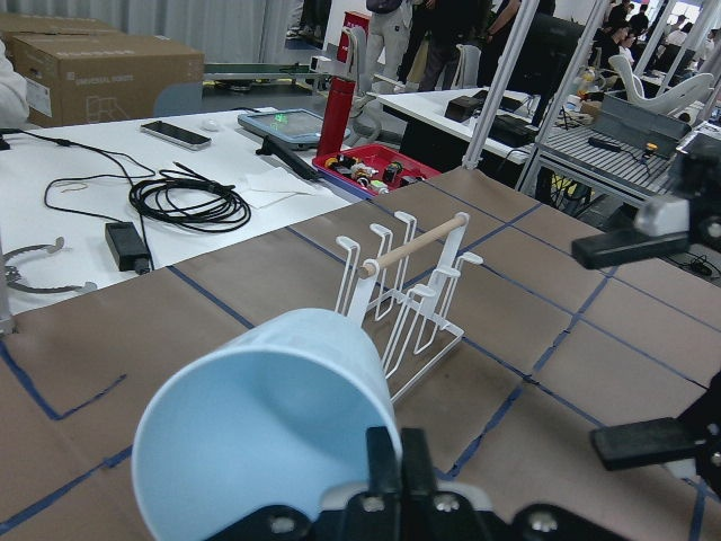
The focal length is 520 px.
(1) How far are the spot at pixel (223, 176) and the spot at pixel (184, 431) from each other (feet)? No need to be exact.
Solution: 4
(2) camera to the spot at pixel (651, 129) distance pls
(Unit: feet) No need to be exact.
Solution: 7
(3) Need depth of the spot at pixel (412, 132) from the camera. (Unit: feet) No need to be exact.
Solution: 7
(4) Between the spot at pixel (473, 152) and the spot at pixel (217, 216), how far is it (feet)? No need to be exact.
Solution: 2
